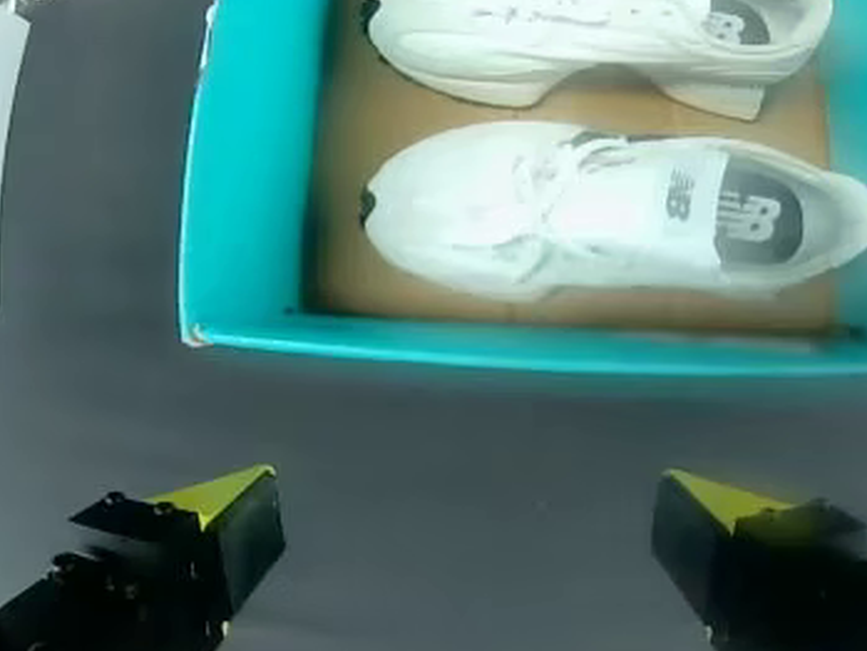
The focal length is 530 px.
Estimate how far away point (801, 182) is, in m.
0.255
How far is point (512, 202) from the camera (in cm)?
25.7
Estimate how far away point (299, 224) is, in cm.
32.2
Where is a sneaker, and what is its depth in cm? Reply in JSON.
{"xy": [500, 209], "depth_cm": 25.9}
